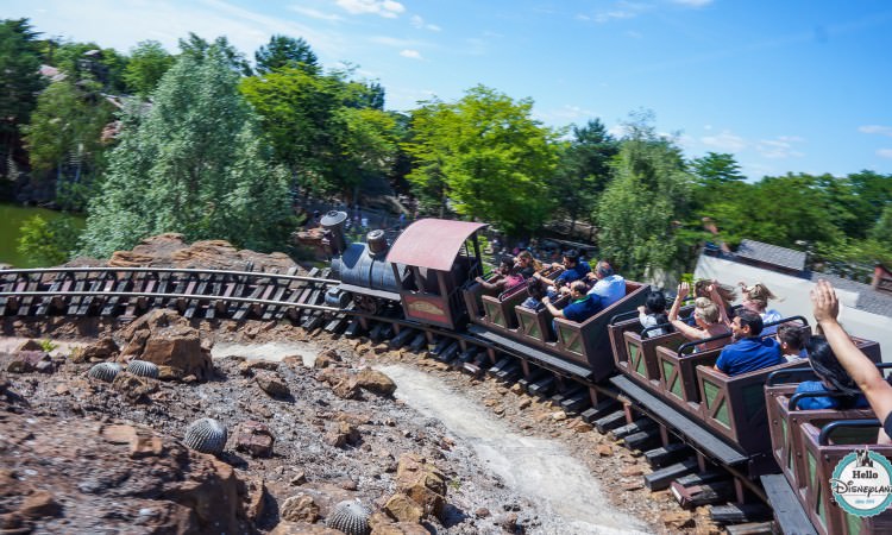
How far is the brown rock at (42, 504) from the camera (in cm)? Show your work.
Edge pixels: (18, 510), (61, 506)
Real size ≈ 28.6 cm
Size in the image = √((61 - 18)² + (510 - 506)²) = 43 px
Focal length ≈ 670 px
Depth = focal length × real size / size in the image = 670 × 28.6 / 43 = 445.6 cm
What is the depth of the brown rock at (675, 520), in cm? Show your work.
Edge pixels: (661, 520), (693, 518)
Real size ≈ 38.4 cm
Size in the image = √((693 - 661)² + (520 - 518)²) = 32 px
Depth = focal length × real size / size in the image = 670 × 38.4 / 32 = 804.0 cm
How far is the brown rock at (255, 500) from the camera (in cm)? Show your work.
Edge pixels: (258, 479), (253, 520)
Real size ≈ 38.4 cm
Size in the image = √((258 - 253)² + (520 - 479)²) = 41 px
Depth = focal length × real size / size in the image = 670 × 38.4 / 41 = 627.5 cm
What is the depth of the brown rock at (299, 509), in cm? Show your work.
Edge pixels: (279, 507), (319, 507)
Real size ≈ 38.2 cm
Size in the image = 319 - 279 = 40 px
Depth = focal length × real size / size in the image = 670 × 38.2 / 40 = 639.9 cm
